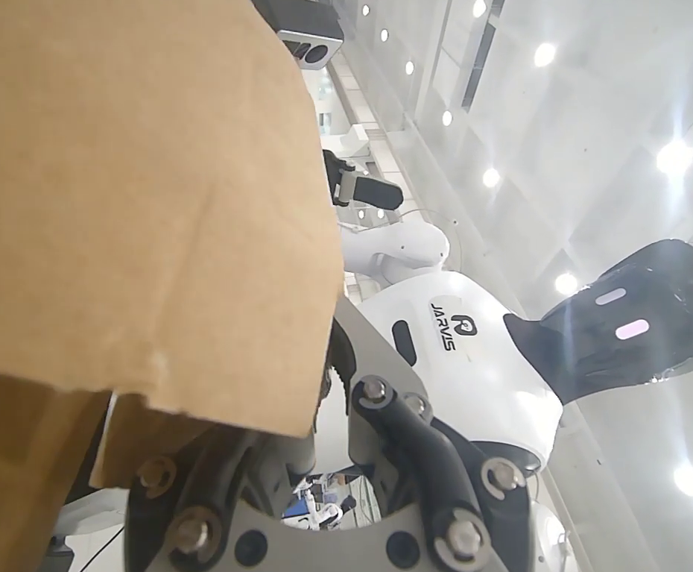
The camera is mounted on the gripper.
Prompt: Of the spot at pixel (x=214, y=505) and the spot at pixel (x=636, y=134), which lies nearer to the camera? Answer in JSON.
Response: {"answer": "spot at pixel (x=214, y=505)"}

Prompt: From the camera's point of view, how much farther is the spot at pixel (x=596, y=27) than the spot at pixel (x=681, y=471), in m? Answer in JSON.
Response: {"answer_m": 0.78}

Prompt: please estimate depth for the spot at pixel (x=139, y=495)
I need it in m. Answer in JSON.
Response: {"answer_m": 0.07}

